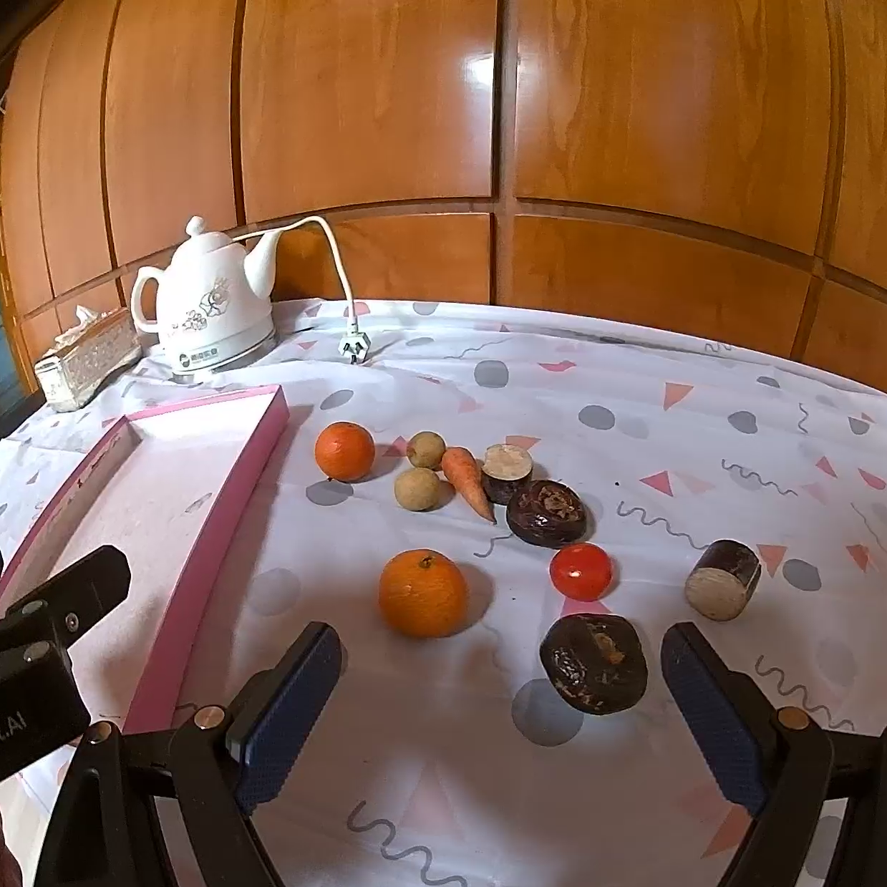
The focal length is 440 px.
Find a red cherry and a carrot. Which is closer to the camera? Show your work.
Red cherry: at (581, 570), depth ≈ 20.5 cm
Carrot: at (466, 482), depth ≈ 26.3 cm
Comparison: 20.5 < 26.3
Closer to the camera: red cherry
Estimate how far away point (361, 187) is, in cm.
41.6
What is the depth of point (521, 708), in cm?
16.6
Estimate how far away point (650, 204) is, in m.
0.379
